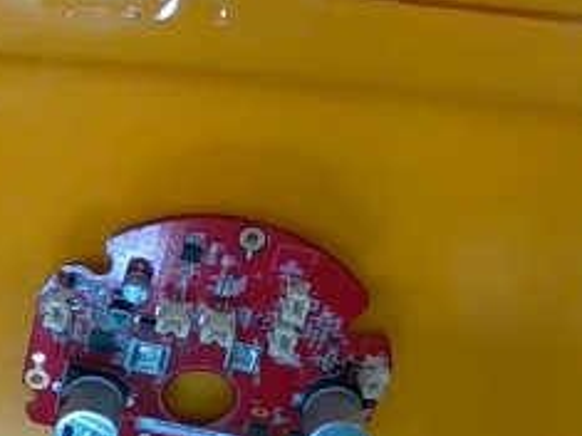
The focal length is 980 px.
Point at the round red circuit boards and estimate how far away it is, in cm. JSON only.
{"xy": [196, 355], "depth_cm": 24.7}
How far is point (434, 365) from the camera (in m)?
0.27
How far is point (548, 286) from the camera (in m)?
0.26
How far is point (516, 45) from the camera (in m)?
0.17
